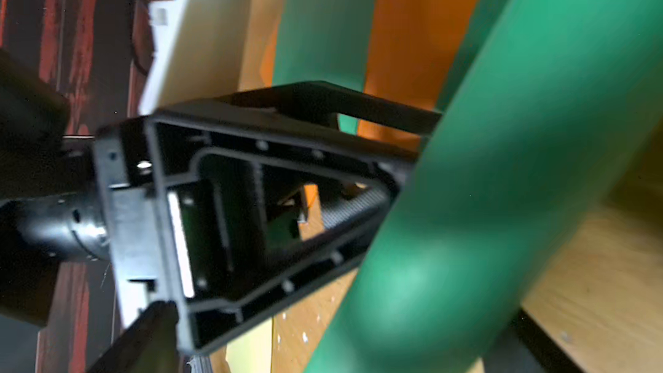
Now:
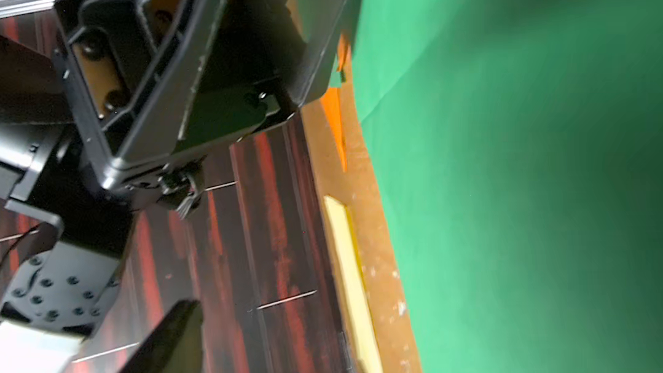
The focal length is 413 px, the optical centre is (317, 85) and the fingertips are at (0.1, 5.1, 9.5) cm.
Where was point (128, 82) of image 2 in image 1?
[229, 255]
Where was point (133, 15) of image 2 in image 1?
[246, 170]
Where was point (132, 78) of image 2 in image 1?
[234, 255]
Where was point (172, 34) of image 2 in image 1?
[329, 253]
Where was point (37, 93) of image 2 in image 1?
[25, 151]
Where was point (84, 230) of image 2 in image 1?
[1, 285]
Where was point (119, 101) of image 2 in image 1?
[216, 279]
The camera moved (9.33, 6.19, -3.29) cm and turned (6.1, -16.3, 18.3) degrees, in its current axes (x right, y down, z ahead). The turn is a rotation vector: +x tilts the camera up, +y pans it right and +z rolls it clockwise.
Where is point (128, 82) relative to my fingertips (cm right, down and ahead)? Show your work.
In image 1: (229, 255)
Lens distortion: small
Without the rotation = (229, 255) rotated by (-6.1, 16.3, -18.3) degrees = (412, 310)
Parallax in x = 412 - 128 = 284 px
Pixels from centre = 412 - 317 = 95 px
Depth = (focal length * move right - pixels from centre * move ahead) / parallax = (413 * 9.33 - 95 * (-3.29)) / 284 = (3853.29 - (-312.55)) / 284 = 4165.84 / 284 = 14.7 cm
Right of the camera = (x - centre x) * depth / focal length = (128 - 317) * 14.7 / 413 = -6.7 cm
Down from the camera = (y - centre y) * depth / focal length = (82 - 85) * 14.7 / 413 = -0.1 cm
From the fingertips = (right, down, depth) - fingertips = (-6.7, -0.1, 14.7) - (0.1, 5.1, 9.5) = (-6.8, -5.2, 5.2) cm
Between the fingers? no
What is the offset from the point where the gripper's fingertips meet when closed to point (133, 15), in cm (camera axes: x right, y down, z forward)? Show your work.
In image 1: (246, 170)
Lens distortion: small
Without the rotation = (246, 170) rotated by (-6.1, 16.3, -18.3) degrees = (401, 216)
Parallax in x = 401 - 133 = 268 px
Pixels from centre = 401 - 317 = 84 px
Depth = (focal length * move right - pixels from centre * move ahead) / parallax = (413 * 9.33 - 84 * (-3.29)) / 268 = (3853.29 - (-276.36)) / 268 = 4129.65 / 268 = 15.4 cm
Right of the camera: about -6.9 cm
Down from the camera: about -2.4 cm
From the fingertips = (right, down, depth) - fingertips = (-6.9, -2.4, 15.4) - (0.1, 5.1, 9.5) = (-7.0, -7.5, 5.9) cm
Between the fingers? no
